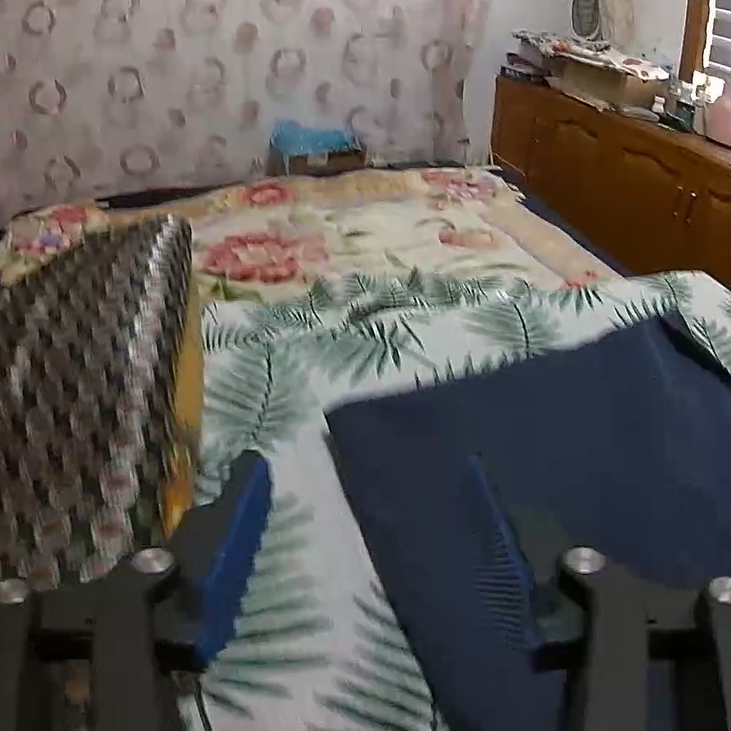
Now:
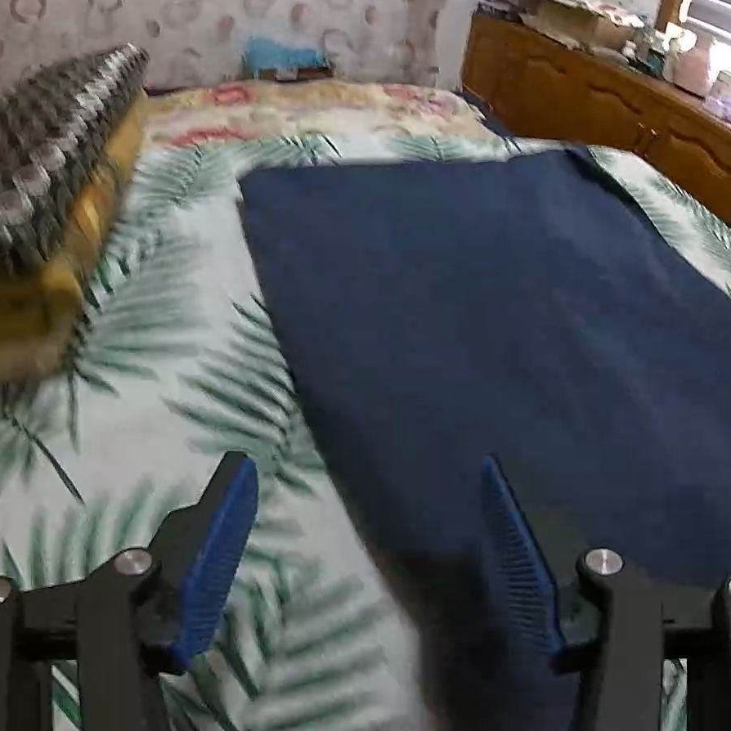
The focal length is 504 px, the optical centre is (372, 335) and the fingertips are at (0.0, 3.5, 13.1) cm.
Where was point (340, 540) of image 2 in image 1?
out of view
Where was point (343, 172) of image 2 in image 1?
[437, 391]
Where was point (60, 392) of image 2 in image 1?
[192, 714]
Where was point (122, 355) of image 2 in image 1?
[247, 670]
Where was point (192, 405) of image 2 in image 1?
[338, 730]
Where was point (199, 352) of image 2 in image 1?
[331, 664]
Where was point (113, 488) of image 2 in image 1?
out of view
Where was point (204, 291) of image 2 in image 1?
[318, 583]
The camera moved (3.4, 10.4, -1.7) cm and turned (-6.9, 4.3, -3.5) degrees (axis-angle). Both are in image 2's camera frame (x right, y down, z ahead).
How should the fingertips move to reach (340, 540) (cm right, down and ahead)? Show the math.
Match in image 1: out of view, so can't triangulate
Depth by eye ≈ 15.2 cm
Right of the camera ≈ -1.0 cm
Down from the camera ≈ 6.6 cm
From the fingertips = (right, down, depth) - fingertips = (-1.0, 6.6, 15.2) - (0.0, 3.5, 13.1) = (-1.0, 3.1, 2.1) cm
Between the fingers? no
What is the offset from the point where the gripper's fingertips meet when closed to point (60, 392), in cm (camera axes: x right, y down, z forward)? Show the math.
Match in image 1: (192, 714)
Lens distortion: too large to triangulate
Depth by eye ≈ 17.4 cm
Right of the camera ≈ -12.5 cm
Down from the camera ≈ 2.3 cm
From the fingertips = (right, down, depth) - fingertips = (-12.5, 2.3, 17.4) - (0.0, 3.5, 13.1) = (-12.5, -1.2, 4.3) cm
Between the fingers? no
